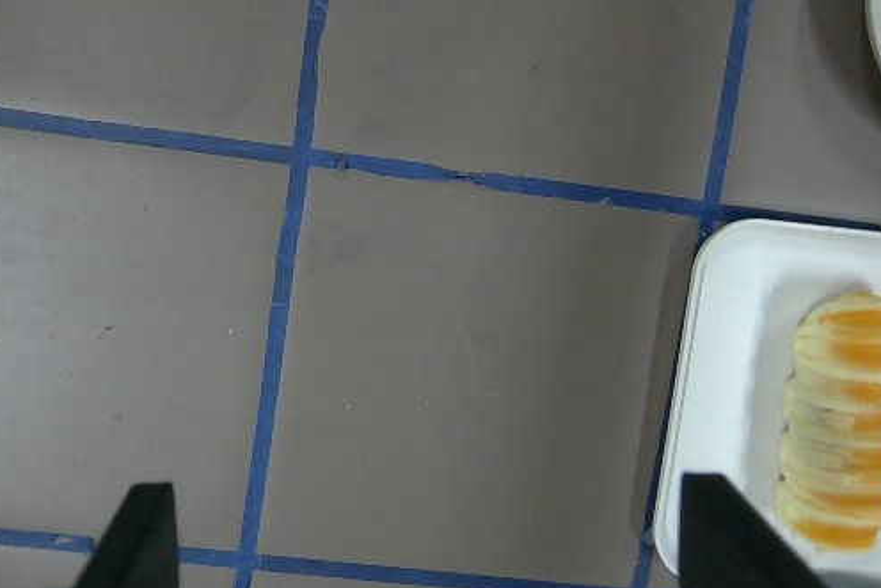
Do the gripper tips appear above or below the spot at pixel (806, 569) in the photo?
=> Above
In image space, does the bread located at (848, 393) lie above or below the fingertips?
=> Above
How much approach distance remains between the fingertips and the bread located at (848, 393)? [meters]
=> About 0.287 m
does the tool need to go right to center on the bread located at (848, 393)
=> Yes
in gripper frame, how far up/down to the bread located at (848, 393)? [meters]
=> Down by 0.082 m
